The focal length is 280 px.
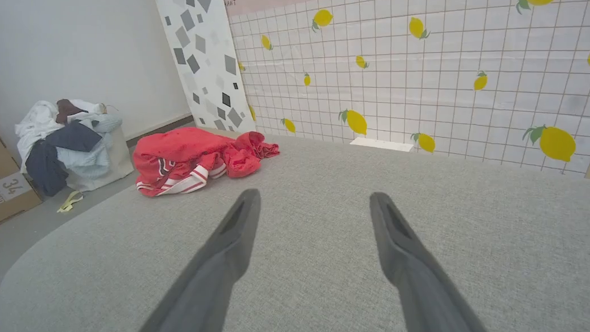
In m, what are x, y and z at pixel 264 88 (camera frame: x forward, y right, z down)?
(1.238, -0.130, -0.339)

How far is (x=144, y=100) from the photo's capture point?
1.856 m

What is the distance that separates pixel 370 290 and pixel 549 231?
18.0 cm

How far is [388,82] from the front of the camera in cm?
88.7

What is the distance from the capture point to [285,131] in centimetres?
127.4

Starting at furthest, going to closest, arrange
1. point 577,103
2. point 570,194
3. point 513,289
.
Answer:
point 577,103 > point 570,194 > point 513,289

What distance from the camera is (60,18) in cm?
143.9

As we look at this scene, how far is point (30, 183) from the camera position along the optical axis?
1356 mm

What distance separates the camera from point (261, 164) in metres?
0.472

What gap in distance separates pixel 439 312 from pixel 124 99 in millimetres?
2066

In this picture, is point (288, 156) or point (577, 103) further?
point (577, 103)

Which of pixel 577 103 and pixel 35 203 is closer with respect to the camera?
pixel 577 103

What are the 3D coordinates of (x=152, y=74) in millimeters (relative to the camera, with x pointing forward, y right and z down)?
(1856, -924, -593)

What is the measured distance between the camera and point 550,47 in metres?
0.613

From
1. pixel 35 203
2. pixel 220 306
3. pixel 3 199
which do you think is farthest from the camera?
pixel 35 203

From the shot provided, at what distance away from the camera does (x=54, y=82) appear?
1481mm

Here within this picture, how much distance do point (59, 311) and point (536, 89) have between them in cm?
98.8

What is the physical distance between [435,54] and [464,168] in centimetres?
54.1

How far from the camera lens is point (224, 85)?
139.4 centimetres

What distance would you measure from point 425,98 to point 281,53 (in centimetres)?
56.7

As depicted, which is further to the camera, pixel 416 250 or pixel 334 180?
pixel 334 180

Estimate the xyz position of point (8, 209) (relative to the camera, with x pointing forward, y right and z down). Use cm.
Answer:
(130.0, -134.3, 20.4)

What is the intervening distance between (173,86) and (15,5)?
85.7 cm
